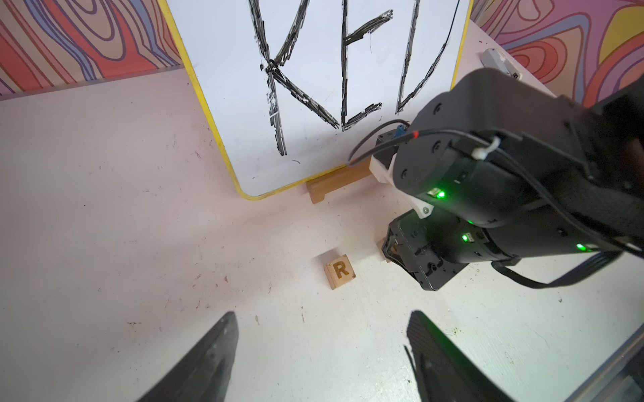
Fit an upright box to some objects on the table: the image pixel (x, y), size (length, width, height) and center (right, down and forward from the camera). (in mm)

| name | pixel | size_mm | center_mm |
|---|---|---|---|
| wooden letter block | [339, 271] | [31, 29, 31] | [22, 90, 301] |

